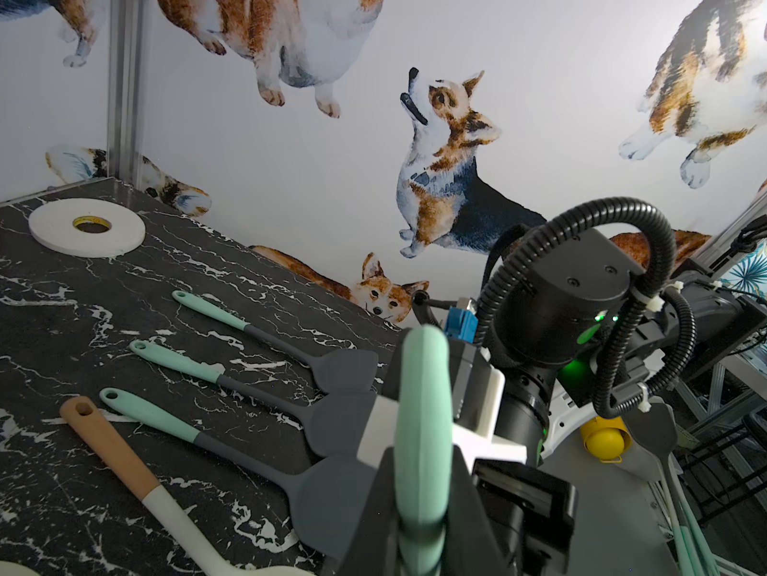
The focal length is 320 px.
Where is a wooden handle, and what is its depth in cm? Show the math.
Pixel: (80, 413)
Endpoints: (68, 400), (152, 490)
Apparent size = √((152 − 68)² + (490 − 400)²) = 123 px
Physical size ≈ 12.0 cm
Depth = focal length × physical size ÷ apparent size = 320 × 12.0 ÷ 123 = 31.2 cm
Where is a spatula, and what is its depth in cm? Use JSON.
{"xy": [345, 368], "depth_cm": 51.1}
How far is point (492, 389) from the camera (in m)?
0.14
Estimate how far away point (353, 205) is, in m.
0.62
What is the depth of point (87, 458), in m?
0.31
